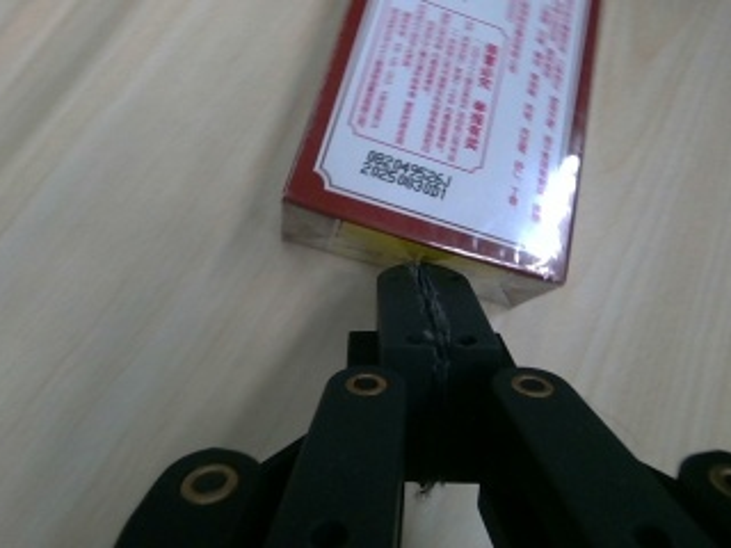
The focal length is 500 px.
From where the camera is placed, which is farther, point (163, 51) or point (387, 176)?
point (163, 51)

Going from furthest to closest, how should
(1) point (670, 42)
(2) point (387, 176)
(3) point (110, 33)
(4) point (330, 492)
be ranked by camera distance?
(1) point (670, 42) → (3) point (110, 33) → (2) point (387, 176) → (4) point (330, 492)

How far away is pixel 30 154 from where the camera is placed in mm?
112

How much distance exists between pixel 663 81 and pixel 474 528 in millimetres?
143

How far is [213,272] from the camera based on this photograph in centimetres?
11.3

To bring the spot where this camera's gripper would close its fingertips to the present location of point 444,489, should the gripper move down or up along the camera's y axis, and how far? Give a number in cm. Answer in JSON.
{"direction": "down", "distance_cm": 3.7}

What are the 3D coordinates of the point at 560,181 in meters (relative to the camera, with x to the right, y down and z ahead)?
(0.041, -0.020, 0.104)

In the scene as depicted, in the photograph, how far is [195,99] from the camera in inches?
4.84

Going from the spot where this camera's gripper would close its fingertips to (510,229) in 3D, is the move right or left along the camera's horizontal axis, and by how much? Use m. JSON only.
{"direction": "right", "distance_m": 0.018}

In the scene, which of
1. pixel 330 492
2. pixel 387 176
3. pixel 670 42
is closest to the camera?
pixel 330 492

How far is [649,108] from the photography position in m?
0.148

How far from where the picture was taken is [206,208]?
0.116 metres

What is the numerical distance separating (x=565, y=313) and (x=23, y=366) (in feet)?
0.405

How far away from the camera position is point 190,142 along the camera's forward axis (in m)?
0.120

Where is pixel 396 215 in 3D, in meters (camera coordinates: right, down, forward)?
(0.006, -0.011, 0.097)

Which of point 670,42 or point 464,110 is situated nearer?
point 464,110

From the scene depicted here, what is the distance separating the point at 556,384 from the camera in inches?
2.79

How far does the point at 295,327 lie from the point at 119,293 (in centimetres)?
3.9

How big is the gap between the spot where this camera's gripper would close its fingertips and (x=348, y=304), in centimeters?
1.6

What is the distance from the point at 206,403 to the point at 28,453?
3.4cm

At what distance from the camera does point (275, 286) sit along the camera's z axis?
0.376 ft

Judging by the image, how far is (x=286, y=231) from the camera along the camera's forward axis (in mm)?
111

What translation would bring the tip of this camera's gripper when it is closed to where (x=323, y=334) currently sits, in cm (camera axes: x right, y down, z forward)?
(-2.1, 0.6, 0.1)

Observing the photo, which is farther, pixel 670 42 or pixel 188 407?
pixel 670 42

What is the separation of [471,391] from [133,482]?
7.1cm

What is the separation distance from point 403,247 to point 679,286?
0.304 feet

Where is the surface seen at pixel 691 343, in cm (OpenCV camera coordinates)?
(8.7, 1.9, 13.0)
